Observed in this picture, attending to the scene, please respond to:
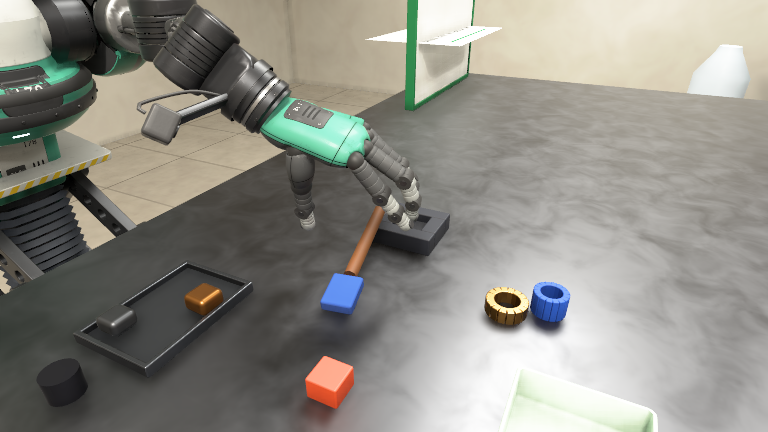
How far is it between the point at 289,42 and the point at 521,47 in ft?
8.59

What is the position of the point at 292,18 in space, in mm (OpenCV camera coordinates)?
(-1028, -2219, 5136)

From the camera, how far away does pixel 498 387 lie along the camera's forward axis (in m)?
0.39

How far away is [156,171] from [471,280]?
3041mm

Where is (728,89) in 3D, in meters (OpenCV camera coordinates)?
(1.780, -0.654, 2.362)

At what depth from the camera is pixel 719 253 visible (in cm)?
58.1

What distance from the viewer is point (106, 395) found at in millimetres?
386

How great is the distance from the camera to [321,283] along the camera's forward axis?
0.52 meters

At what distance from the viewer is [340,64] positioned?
16.788 feet

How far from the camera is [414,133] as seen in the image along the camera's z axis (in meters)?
1.00

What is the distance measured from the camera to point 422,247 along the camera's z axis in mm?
570

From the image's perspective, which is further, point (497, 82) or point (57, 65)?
point (497, 82)

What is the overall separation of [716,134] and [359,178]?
3.141 feet

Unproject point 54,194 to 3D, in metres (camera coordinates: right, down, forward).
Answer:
(-0.648, -0.042, 0.899)

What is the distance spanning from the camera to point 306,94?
4.97 m

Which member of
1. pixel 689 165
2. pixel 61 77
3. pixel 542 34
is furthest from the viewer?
pixel 542 34

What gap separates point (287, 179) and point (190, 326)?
1.227 feet

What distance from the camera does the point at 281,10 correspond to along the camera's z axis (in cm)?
503.0

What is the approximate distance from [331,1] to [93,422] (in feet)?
16.77

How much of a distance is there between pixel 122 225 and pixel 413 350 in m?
0.74

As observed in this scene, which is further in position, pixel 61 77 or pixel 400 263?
pixel 61 77

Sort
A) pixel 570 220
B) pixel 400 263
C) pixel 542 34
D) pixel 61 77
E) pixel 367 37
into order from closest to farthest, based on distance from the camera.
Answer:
pixel 400 263 < pixel 570 220 < pixel 61 77 < pixel 542 34 < pixel 367 37
